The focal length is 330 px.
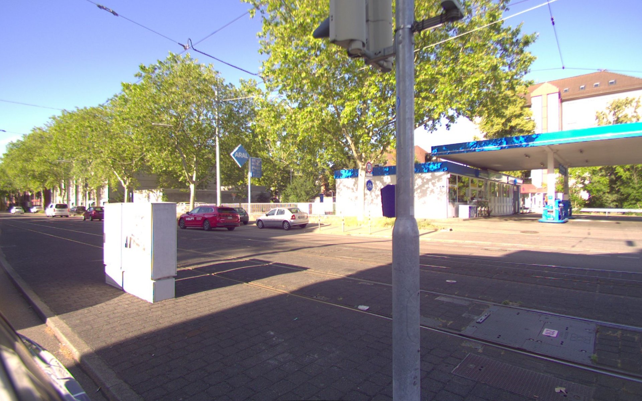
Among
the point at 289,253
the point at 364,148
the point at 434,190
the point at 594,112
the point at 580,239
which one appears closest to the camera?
the point at 289,253

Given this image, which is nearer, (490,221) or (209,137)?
(490,221)

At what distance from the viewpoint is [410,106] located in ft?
6.26

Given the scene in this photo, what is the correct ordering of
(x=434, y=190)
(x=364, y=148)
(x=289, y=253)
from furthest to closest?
1. (x=434, y=190)
2. (x=364, y=148)
3. (x=289, y=253)

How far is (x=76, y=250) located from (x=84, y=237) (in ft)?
18.9

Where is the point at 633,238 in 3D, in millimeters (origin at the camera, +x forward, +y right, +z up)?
(13117, 12501, -1500)

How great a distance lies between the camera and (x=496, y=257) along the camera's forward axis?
8.58m

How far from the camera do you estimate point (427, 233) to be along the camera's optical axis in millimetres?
16968

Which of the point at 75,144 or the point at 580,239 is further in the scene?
the point at 75,144

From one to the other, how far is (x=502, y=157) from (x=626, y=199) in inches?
1211

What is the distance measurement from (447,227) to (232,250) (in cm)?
1297

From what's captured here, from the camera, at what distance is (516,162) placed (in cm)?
2764

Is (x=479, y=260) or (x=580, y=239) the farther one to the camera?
(x=580, y=239)

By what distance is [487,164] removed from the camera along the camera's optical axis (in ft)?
93.5

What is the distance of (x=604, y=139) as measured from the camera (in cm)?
1780

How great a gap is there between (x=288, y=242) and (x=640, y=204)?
43751 mm

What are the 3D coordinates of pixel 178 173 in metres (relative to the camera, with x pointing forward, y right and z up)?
(36.30, -15.01, 2.77)

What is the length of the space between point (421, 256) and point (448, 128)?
46.7 ft

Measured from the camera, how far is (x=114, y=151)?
37833 mm

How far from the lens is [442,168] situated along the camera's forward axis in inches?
896

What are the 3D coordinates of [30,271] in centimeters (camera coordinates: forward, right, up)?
(725, -621, -152)

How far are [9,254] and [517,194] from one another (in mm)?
45909

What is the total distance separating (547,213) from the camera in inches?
1657
